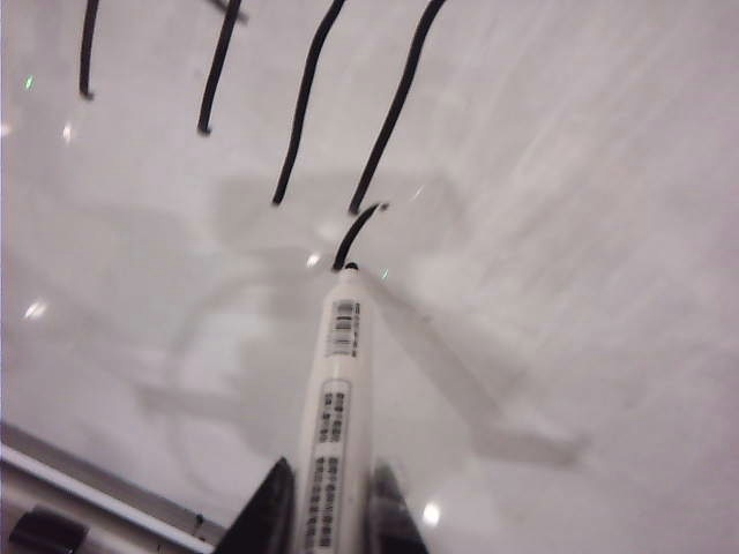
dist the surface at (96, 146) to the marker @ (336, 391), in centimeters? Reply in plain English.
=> The surface at (96, 146) and the marker @ (336, 391) sit about 12.4 cm from each other.
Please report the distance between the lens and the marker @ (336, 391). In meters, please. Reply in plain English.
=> The marker @ (336, 391) appears at a camera distance of 0.111 m.
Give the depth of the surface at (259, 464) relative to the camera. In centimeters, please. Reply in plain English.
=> The estimated depth of the surface at (259, 464) from the camera is 24.9 cm.
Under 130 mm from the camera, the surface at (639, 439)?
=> No
